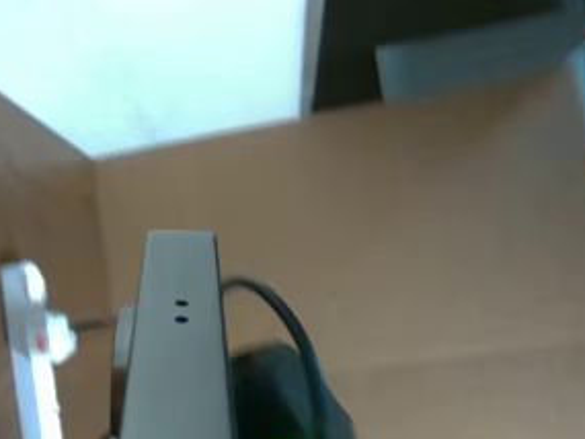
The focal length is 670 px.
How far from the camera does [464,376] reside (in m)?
1.048

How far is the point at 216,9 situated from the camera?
673 mm

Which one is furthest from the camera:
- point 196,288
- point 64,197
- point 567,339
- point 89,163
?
point 89,163

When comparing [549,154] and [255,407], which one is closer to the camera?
[255,407]

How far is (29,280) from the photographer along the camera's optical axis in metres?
0.671

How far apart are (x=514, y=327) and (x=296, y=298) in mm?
318

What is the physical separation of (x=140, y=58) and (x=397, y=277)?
531 mm

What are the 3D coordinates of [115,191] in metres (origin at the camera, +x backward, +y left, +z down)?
(-1.122, 0.304, -0.049)

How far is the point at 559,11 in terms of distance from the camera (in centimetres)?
111.0

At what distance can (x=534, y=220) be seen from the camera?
42.00 inches

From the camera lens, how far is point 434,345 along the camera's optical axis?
3.461 ft

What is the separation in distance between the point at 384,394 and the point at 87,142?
60.8 cm

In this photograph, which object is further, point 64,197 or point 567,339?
point 567,339

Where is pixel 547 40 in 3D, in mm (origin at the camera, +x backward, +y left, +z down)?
(-1105, -369, -265)

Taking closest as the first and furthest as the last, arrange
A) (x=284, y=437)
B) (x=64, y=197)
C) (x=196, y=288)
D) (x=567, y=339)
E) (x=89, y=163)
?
(x=196, y=288)
(x=284, y=437)
(x=64, y=197)
(x=567, y=339)
(x=89, y=163)

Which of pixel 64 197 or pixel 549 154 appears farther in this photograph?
pixel 549 154

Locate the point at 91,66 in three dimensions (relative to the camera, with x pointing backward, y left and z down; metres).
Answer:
(-0.742, 0.228, -0.175)

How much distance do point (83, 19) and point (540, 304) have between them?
770mm

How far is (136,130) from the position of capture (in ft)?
3.353

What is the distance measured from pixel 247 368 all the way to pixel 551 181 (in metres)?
0.895

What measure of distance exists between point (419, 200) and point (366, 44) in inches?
10.32

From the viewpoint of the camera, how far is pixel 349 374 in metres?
1.054

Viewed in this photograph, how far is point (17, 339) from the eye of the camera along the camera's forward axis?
655 mm
